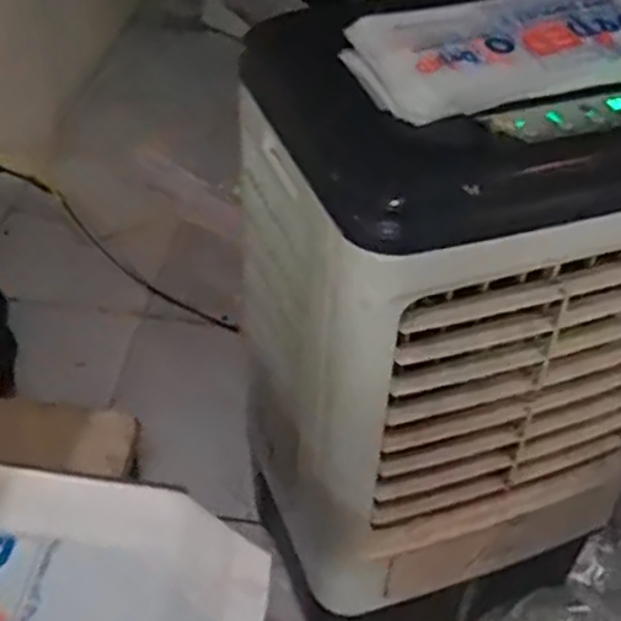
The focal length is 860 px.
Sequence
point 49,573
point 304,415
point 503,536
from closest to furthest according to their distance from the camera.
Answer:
point 49,573 < point 304,415 < point 503,536

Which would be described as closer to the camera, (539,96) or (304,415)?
(539,96)

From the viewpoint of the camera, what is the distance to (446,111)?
0.64m

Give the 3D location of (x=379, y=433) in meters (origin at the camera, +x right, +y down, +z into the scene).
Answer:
(0.062, 0.109, 0.778)

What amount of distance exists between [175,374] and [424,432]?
2.297 ft

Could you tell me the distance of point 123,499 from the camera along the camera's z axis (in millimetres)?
630

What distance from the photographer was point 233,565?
25.44 inches

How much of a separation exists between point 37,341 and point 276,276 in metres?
0.76

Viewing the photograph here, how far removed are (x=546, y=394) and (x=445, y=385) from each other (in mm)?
124

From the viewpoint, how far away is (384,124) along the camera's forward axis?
25.15 inches

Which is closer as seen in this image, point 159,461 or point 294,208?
point 294,208

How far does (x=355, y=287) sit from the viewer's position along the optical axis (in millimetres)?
642

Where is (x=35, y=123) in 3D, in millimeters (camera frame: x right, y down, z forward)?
(-591, -402, 1806)

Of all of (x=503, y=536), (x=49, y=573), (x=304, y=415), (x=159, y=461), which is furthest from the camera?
(x=159, y=461)

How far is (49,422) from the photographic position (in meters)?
0.85

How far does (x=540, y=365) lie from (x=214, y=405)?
0.72m

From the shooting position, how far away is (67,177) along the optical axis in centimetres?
185.4

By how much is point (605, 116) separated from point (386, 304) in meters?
0.23

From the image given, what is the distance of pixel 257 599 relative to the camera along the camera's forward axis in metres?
0.66

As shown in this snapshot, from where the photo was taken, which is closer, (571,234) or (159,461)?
(571,234)

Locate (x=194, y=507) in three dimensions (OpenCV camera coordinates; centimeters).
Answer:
(-8.6, 14.4, 64.5)

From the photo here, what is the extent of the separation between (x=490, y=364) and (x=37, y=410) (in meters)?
0.44

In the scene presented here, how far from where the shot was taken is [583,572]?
1.23 metres
